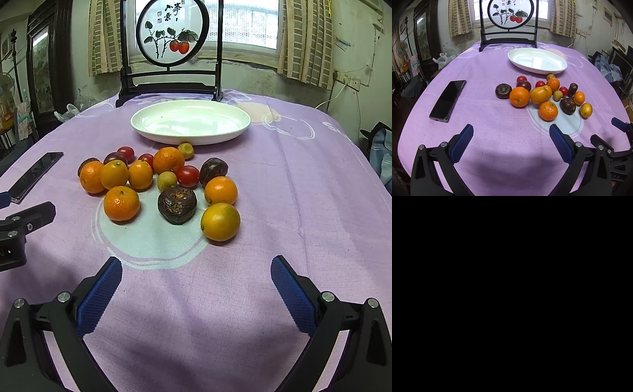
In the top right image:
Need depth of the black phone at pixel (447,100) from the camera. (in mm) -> 219 millimetres
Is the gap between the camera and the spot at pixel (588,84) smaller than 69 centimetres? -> Yes
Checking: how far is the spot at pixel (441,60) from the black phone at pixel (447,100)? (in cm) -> 111.0 centimetres
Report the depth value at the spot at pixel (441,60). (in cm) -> 87.9 centimetres
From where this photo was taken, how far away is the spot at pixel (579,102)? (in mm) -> 203 millimetres
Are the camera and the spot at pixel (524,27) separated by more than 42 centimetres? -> Yes
